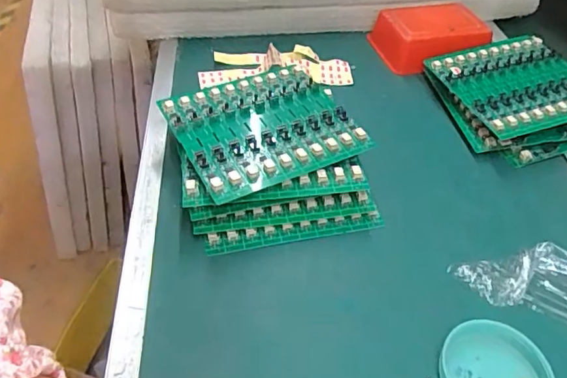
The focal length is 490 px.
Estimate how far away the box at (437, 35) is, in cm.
58.4
